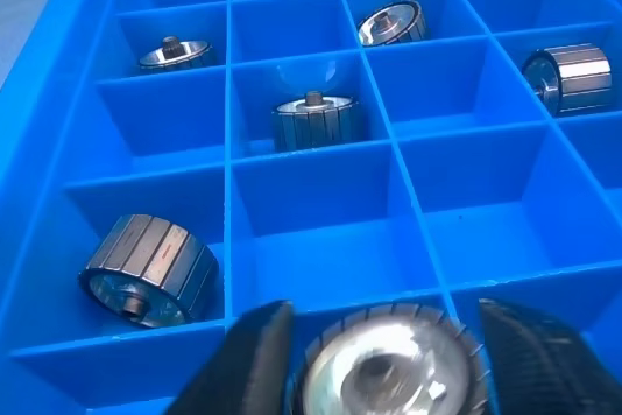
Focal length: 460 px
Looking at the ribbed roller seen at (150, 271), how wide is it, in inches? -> Around 1.3 in
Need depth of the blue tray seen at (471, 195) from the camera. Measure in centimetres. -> Around 15.7 cm
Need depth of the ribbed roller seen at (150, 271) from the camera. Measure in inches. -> Around 4.6 in
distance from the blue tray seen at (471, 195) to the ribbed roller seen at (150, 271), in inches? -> Around 4.2 in
